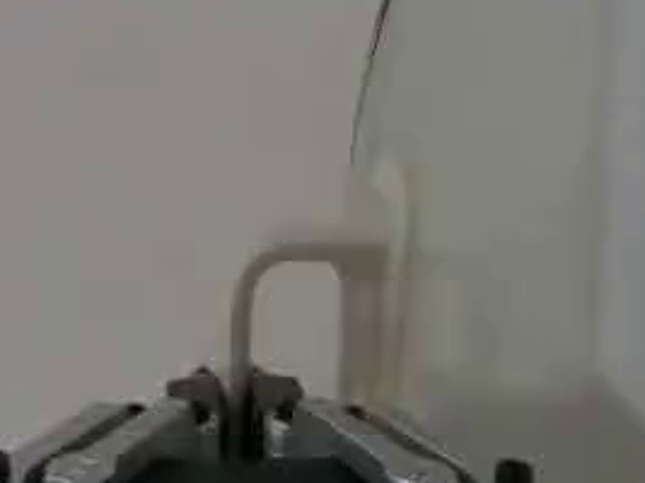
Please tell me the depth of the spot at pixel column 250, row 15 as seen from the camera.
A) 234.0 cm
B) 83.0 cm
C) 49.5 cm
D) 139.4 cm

C) 49.5 cm

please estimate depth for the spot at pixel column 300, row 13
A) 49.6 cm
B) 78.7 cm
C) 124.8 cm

A) 49.6 cm

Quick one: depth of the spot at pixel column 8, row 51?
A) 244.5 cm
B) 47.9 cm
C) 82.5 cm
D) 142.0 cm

B) 47.9 cm

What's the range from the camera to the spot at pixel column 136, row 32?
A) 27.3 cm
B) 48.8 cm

B) 48.8 cm

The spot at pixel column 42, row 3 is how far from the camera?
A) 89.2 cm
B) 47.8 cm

B) 47.8 cm

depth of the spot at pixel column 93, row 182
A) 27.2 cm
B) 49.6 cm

B) 49.6 cm

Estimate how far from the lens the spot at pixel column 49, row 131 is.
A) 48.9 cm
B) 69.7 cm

A) 48.9 cm

